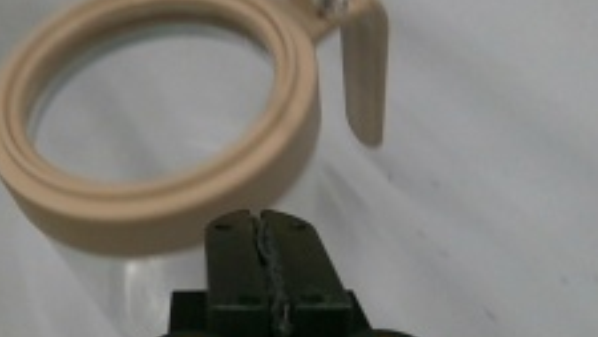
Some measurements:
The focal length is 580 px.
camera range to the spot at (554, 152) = 234 millimeters.
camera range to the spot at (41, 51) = 142 millimeters.
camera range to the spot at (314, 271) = 85 millimeters.
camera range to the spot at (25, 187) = 118 millimeters.
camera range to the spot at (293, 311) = 75 millimeters.
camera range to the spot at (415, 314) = 195 millimeters.
